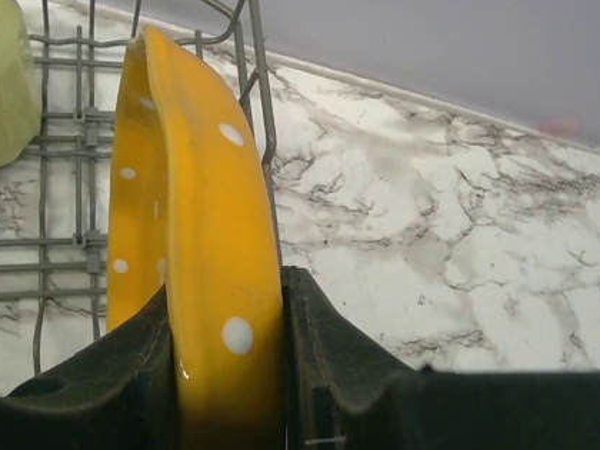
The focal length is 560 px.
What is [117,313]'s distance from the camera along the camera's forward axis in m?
0.227

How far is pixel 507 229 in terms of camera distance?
1.514ft

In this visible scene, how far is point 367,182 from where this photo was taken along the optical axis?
42.8 cm

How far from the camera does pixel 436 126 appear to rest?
1.546 ft

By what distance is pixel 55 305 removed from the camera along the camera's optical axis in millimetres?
319

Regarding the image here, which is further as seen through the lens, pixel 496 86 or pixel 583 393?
pixel 496 86

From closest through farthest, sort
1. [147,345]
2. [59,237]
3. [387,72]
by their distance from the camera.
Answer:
[147,345], [59,237], [387,72]

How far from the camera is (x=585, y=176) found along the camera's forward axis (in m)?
0.514

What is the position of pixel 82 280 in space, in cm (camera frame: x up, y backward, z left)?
(-3.3, -32.8, 13.0)

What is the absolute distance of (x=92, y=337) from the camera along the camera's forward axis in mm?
321

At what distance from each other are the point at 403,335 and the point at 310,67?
216 millimetres

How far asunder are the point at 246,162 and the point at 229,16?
27.2 cm

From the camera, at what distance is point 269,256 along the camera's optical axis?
116 millimetres

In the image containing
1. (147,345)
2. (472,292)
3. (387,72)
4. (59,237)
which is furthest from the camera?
(387,72)

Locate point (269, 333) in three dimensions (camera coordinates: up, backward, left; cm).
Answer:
(-2.1, -10.9, 0.6)

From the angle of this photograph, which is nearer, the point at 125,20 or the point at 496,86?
the point at 125,20

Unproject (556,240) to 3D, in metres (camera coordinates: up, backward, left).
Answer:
(-0.013, -0.476, -0.213)

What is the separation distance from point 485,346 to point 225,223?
35.1 centimetres

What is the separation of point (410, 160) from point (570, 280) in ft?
0.541

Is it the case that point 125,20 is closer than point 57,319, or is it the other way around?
point 57,319

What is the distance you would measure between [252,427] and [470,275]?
14.08 inches

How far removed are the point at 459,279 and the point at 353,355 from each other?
1.173ft

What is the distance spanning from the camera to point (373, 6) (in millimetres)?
393
